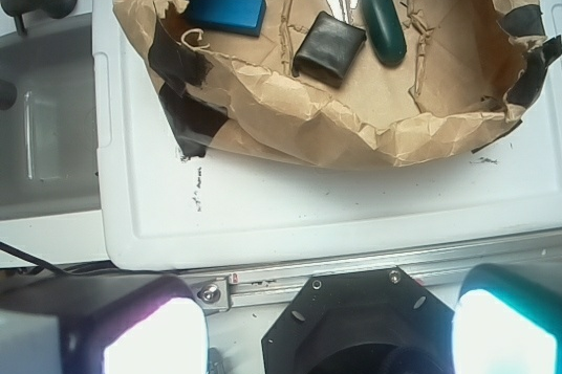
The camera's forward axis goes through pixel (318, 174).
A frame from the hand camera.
What are the camera-frame x, y, z coordinates of the black square pouch, in inches? The axes are x right, y down, z forward. (0.4, -4.0, 10.7)
Give me the signed offset of the plastic pickle from the camera along each of the axes x right, y down, z forward, in inches. (2.0, -4.8, 10.7)
